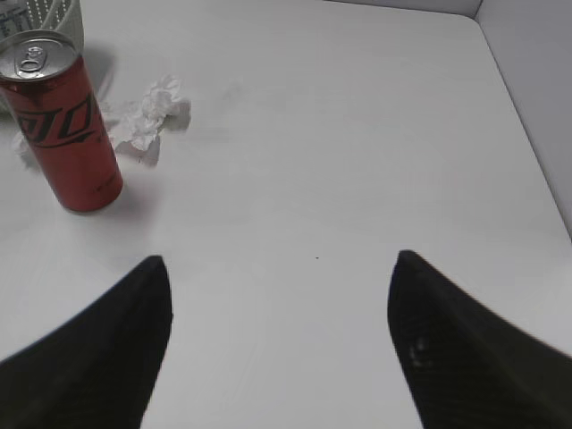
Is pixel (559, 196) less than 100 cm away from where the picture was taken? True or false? true
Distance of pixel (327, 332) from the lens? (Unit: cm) 32.1 cm
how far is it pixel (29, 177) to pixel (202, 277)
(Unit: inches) 7.3 in
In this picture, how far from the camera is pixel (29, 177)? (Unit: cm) 38.9 cm
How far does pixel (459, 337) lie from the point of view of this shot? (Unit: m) 0.081 m
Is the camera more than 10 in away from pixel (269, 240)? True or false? true
